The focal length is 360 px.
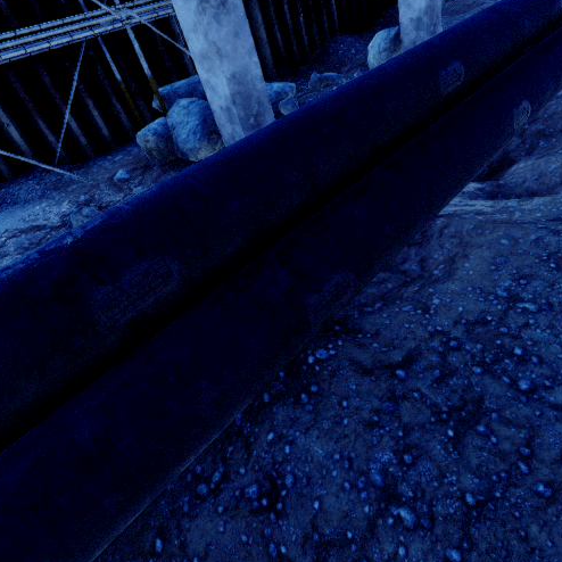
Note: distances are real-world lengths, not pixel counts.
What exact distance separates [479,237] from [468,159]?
0.96 meters

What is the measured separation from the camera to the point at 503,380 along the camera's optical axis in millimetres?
2609

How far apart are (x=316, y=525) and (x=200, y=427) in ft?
3.41

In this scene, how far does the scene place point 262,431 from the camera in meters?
2.67

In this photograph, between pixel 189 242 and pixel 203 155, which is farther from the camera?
pixel 203 155

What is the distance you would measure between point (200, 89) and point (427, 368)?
21.8ft

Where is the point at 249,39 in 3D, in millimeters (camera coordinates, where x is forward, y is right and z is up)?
(4553, -408, 3169)

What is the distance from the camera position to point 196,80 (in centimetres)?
708

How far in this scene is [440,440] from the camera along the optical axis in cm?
243

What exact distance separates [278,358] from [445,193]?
205 cm

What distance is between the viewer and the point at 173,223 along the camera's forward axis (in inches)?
76.5

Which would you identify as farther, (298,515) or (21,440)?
(298,515)

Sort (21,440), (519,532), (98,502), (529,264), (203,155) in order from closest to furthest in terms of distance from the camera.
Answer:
(98,502) → (21,440) → (519,532) → (529,264) → (203,155)

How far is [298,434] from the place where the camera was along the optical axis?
2598 mm

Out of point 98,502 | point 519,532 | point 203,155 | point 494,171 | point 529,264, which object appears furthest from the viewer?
point 494,171

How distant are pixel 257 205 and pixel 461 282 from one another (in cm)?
224

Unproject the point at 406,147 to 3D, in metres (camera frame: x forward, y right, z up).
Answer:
(3.21, 1.15, 1.23)

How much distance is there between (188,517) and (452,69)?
418 centimetres

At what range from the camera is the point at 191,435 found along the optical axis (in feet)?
6.40

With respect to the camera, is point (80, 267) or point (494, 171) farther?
point (494, 171)

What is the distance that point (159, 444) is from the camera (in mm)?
1854

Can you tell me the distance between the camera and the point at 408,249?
4133 mm

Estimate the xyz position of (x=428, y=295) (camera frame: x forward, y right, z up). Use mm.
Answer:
(3368, 1377, -120)
